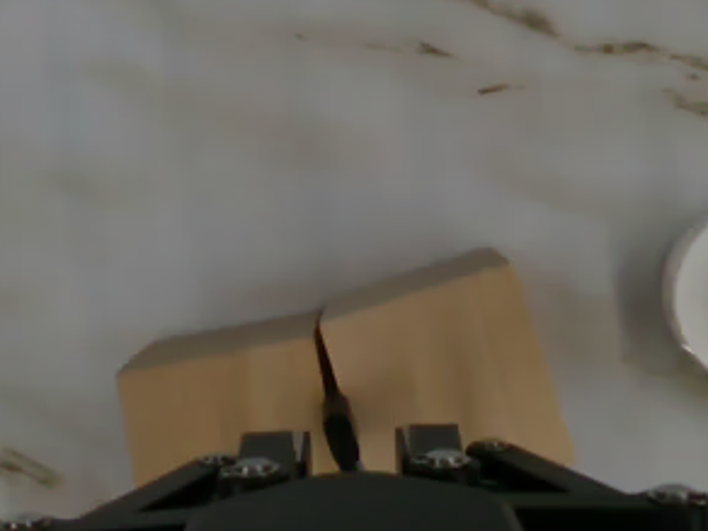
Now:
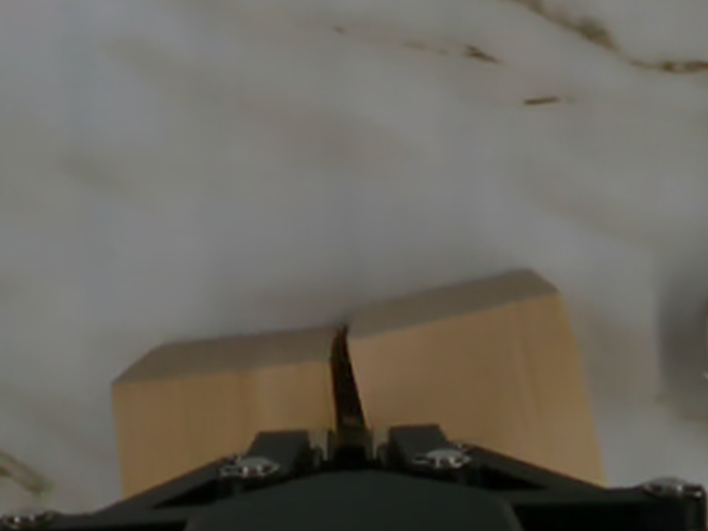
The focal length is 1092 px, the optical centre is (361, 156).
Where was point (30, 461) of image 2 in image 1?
[40, 459]
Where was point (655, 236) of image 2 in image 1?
[607, 207]
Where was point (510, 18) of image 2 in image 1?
[458, 14]
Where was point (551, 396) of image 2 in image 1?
[511, 358]
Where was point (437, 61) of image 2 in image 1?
[393, 59]
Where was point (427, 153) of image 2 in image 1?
[390, 146]
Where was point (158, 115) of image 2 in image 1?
[137, 128]
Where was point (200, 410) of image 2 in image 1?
[189, 394]
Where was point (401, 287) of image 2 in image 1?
[374, 272]
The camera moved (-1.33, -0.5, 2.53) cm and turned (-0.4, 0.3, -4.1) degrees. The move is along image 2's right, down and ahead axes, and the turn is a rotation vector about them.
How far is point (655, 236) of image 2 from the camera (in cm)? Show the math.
Match in image 1: (607, 207)
Lens distortion: small
Without the rotation = (607, 207) rotated by (0.4, -0.3, 4.1) degrees = (597, 217)
Disparity in x = 597 - 655 = -58 px
Pixels from centre = 597 - 361 = 236 px
Depth = (focal length * move right - pixels from centre * move ahead) / disparity = (1092 * (-1.33) - 236 * 2.53) / (-58) = (-1452.36 - 597.08) / (-58) = -2049.44 / (-58) = 35.3 cm
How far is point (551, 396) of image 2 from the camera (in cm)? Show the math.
Match in image 1: (511, 358)
Lens distortion: small
Without the rotation = (511, 358) rotated by (0.4, -0.3, 4.1) degrees = (490, 360)
Disparity in x = 490 - 551 = -61 px
Pixels from centre = 490 - 361 = 129 px
Depth = (focal length * move right - pixels from centre * move ahead) / disparity = (1092 * (-1.33) - 129 * 2.53) / (-61) = (-1452.36 - 326.37) / (-61) = -1778.73 / (-61) = 29.2 cm
